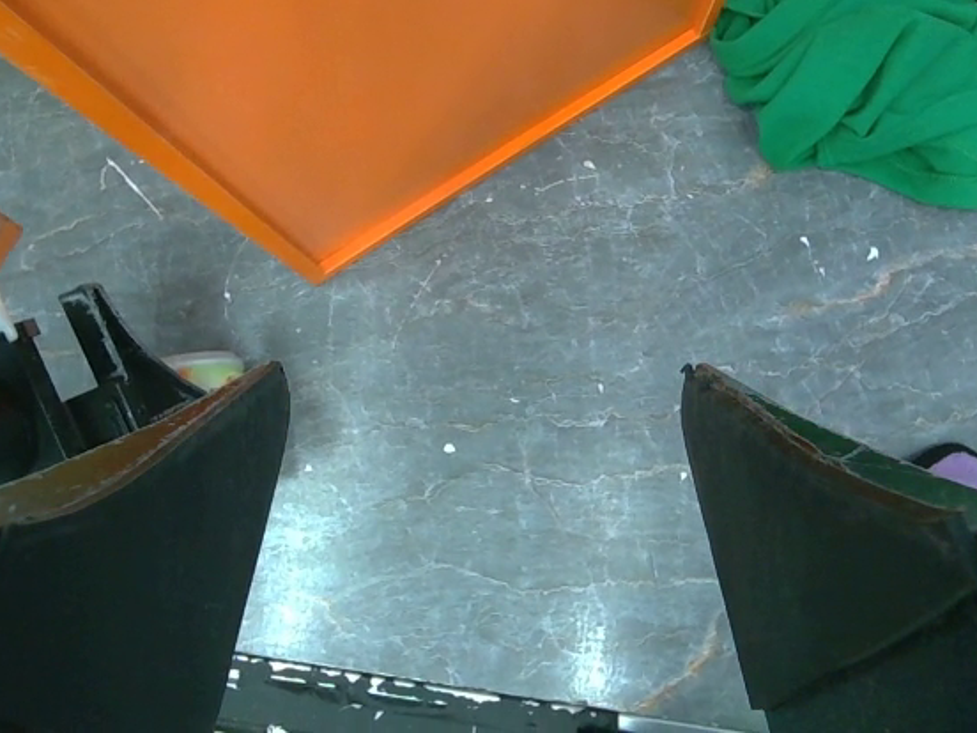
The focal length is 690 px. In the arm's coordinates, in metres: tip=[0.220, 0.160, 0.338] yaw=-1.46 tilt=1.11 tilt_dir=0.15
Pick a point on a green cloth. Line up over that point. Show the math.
Green cloth: at (869, 59)
Spot straight below the gripper: (521, 440)
Offset right in the picture ≈ 0.218 m
Offset up in the picture ≈ 0.223 m
Picture right, in the arm's axes = (cos(yaw), sin(yaw)) = (cos(-1.46), sin(-1.46)) = (0.111, -0.994)
Picture up, in the arm's axes = (-sin(yaw), cos(yaw)) = (0.994, 0.111)
Move = offset right * picture right + offset up * picture up = 0.218 * (0.111, -0.994) + 0.223 * (0.994, 0.111) = (0.246, -0.192) m
Goal = tip + move = (0.220, 0.160) + (0.246, -0.192) = (0.466, -0.032) m
Distance to move = sqrt(0.246^2 + (-0.192)^2) = 0.312 m
Already lined up (within 0.02 m)? 0.312 >= 0.02, so no
